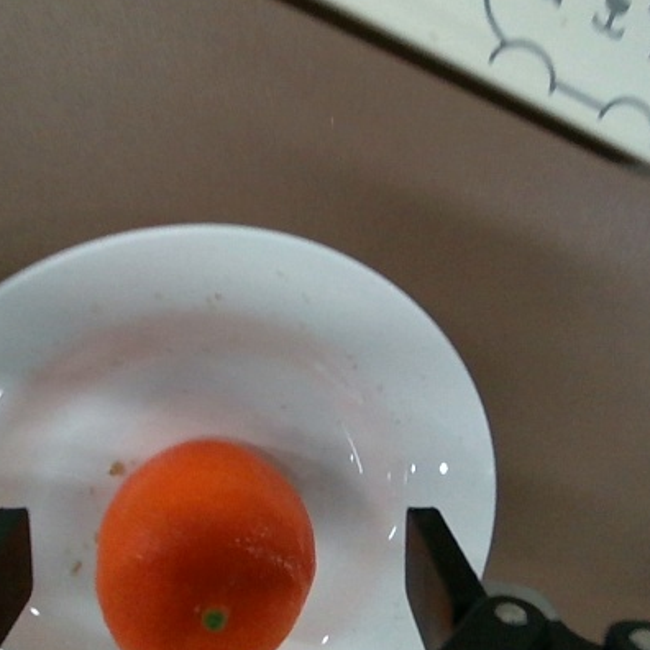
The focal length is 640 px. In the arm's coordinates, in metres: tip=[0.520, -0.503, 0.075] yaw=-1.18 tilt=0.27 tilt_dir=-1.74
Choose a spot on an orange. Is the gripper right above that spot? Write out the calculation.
Orange: pixel (205, 553)
Going straight down, the gripper lands at: (186, 408)
Error right in the image ≈ -0.002 m
Error up in the image ≈ -0.023 m
Image right, in the arm's axes = (cos(yaw), sin(yaw)) = (cos(-1.18), sin(-1.18)) = (0.381, -0.925)
Image up, in the arm's axes = (-sin(yaw), cos(yaw)) = (0.925, 0.381)
Move = error right · image right + error up · image up = -0.002 · (0.381, -0.925) + (-0.023) · (0.925, 0.381) = (-0.022, -0.007) m
Target = tip + move = (0.520, -0.503) + (-0.022, -0.007) = (0.498, -0.510) m
Length of the move = √((-0.022)² + (-0.007)²) = 0.023 m
Lined up (within 0.02 m)? 0.023 ≥ 0.02, so no
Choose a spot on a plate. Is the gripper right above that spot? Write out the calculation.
Plate: pixel (222, 307)
Going straight down, the gripper lands at: (186, 408)
Error right in the image ≈ 0.012 m
Error up in the image ≈ 0.042 m
Image right, in the arm's axes = (cos(yaw), sin(yaw)) = (cos(-1.18), sin(-1.18)) = (0.381, -0.925)
Image up, in the arm's axes = (-sin(yaw), cos(yaw)) = (0.925, 0.381)
Move = error right · image right + error up · image up = 0.012 · (0.381, -0.925) + 0.042 · (0.925, 0.381) = (0.043, 0.005) m
Target = tip + move = (0.520, -0.503) + (0.043, 0.005) = (0.563, -0.498) m
Length of the move = √(0.043² + 0.005²) = 0.043 m
Lined up (within 0.02 m)? 0.043 ≥ 0.02, so no
